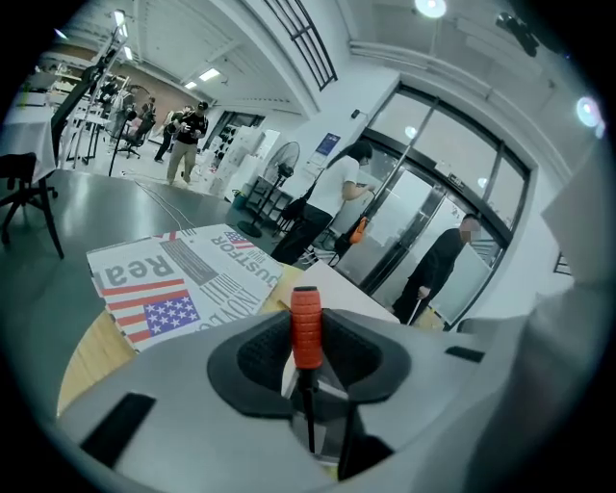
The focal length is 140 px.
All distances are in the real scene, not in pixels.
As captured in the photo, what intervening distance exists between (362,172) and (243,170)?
2.295 m

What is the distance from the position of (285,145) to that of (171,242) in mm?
2968

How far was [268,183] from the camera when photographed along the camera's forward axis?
7.950 feet

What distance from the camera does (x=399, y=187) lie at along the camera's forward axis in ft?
7.139

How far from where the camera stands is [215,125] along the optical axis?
4082mm

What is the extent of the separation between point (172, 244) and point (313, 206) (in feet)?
3.420

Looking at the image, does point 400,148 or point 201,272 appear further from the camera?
point 400,148

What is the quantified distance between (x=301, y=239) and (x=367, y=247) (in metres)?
1.685

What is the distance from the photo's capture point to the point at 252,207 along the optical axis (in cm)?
274.1

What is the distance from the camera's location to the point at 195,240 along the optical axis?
193 millimetres

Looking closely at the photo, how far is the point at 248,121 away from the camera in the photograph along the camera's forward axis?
3579 mm

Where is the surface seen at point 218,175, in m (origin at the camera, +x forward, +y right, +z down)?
(2.885, -1.999, -1.529)

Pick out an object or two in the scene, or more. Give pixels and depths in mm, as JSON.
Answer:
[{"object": "screwdriver", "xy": [305, 325], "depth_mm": 76}]

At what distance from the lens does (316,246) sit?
2.894 metres

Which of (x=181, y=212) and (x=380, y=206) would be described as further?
(x=380, y=206)

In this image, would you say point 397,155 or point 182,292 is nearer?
point 182,292

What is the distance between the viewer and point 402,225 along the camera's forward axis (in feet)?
7.132

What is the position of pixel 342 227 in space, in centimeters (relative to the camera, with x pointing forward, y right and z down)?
(257.0, 65.9, -25.8)
